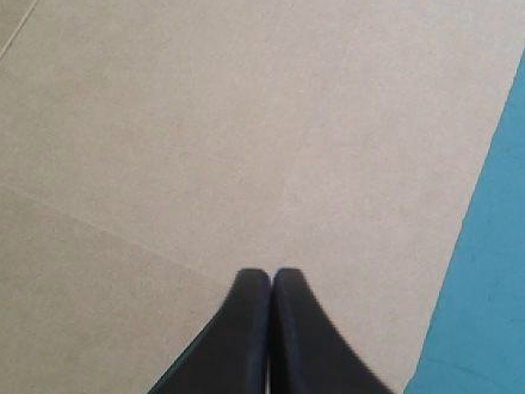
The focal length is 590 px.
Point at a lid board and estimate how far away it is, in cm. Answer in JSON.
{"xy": [241, 78], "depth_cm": 35.3}
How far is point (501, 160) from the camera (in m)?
0.35
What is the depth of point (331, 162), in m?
0.34
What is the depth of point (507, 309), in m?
0.32
